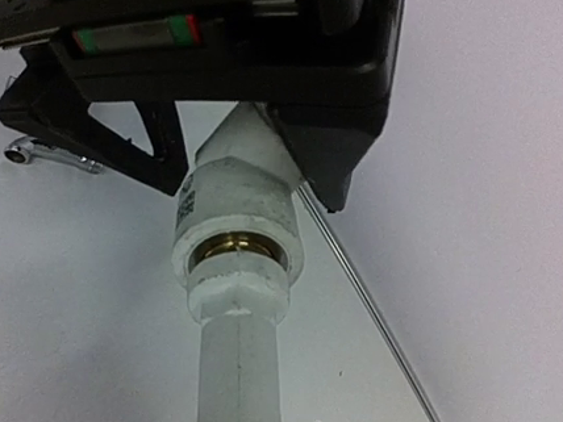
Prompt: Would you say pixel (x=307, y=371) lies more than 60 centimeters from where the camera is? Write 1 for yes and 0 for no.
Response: 0

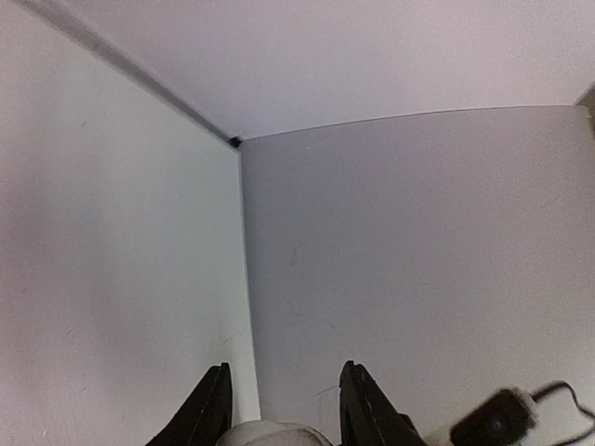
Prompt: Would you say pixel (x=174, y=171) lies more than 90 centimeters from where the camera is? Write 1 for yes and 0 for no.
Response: 0

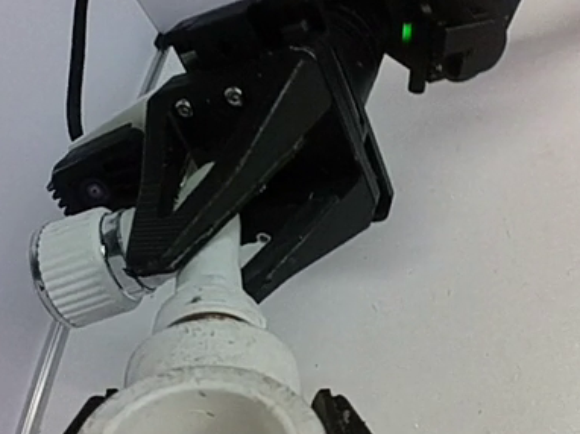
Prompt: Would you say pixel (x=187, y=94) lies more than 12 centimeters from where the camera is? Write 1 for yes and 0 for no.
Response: 1

